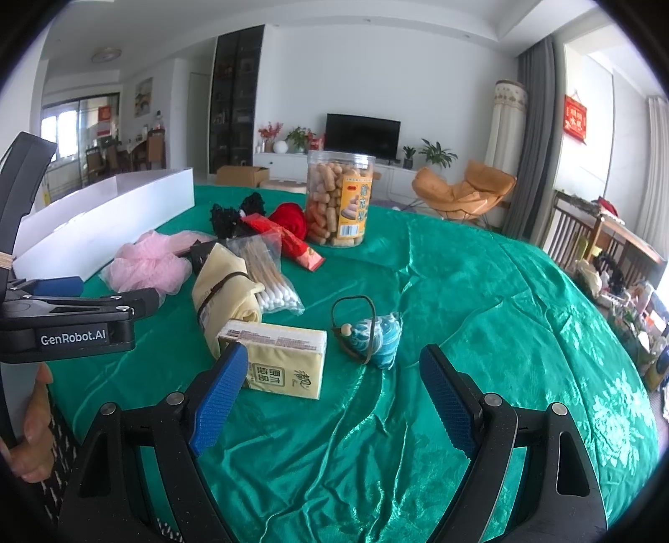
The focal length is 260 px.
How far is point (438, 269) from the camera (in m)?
0.379
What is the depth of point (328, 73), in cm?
235.3
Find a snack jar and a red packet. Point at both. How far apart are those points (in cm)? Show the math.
Snack jar: pixel (340, 180), depth ≈ 35.7 cm
Red packet: pixel (293, 247), depth ≈ 34.7 cm
Gap in the image plane ≈ 11.9 cm
Depth gap = 35.7 - 34.7 = 1.0 cm
Distance = √(gap in the image plane² + depth gap²) = √(11.9² + 1.0²) = 11.9 cm
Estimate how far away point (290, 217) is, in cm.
38.0
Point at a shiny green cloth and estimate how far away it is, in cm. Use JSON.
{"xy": [363, 463], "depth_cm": 13.6}
